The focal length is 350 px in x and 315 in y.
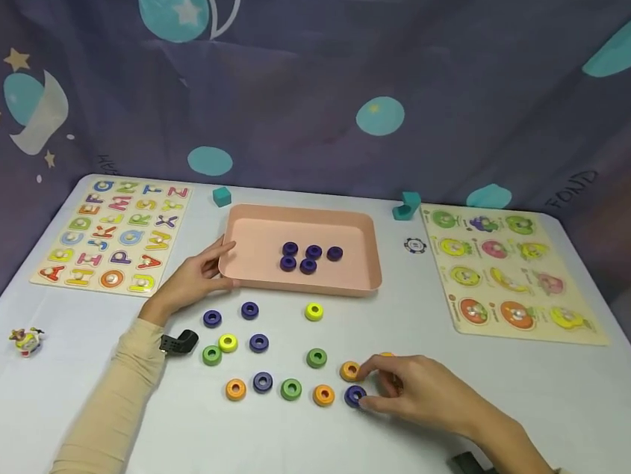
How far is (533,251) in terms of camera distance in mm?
732

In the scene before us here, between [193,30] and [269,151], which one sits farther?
[269,151]

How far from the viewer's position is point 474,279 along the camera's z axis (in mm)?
665

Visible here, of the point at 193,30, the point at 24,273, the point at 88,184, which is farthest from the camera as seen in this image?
the point at 88,184

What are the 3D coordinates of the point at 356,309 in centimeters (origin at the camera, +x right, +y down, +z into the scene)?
(6.5, 13.1, 59.7)

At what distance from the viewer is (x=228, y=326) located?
540 millimetres

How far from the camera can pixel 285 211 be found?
0.695 m

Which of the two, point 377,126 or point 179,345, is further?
point 377,126

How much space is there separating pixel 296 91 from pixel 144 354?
0.487 m

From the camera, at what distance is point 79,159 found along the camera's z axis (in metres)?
0.653

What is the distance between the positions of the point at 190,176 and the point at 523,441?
68.0 cm

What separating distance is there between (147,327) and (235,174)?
40.4 centimetres

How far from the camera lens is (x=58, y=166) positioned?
61.5 centimetres

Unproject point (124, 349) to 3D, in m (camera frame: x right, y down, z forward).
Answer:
(-0.248, 0.166, 0.420)

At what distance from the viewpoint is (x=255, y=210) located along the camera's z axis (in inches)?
27.04

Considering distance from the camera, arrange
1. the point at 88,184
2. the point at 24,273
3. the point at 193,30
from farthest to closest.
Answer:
the point at 88,184
the point at 24,273
the point at 193,30

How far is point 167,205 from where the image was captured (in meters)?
0.673

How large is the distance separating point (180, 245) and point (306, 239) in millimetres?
237

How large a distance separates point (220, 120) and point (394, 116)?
294mm

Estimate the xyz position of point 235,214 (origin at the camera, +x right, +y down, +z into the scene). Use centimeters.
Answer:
(-15.8, -5.0, 67.9)

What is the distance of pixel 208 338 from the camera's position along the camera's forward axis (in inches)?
20.40

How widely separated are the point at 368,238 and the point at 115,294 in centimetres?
46.0

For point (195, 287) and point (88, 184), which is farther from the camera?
point (88, 184)
